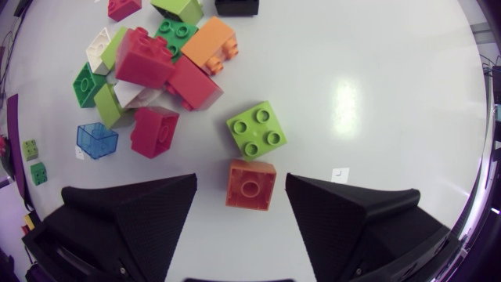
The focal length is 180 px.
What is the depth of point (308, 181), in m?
0.084
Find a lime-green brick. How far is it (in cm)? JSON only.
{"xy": [108, 56], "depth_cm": 9.9}
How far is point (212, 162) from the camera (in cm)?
14.0
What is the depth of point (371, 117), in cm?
13.2
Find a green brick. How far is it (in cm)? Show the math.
Pixel: (254, 126)
Endpoints: (246, 110), (267, 152)
Span in pixels = √((267 − 246)² + (152 − 110)²) = 47 px
Real span ≈ 3.1 cm
Distance = focal length × real span / span in pixels = 180 × 3.1 / 47 = 11.9 cm
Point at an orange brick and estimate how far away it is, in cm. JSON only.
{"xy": [211, 47], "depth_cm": 9.8}
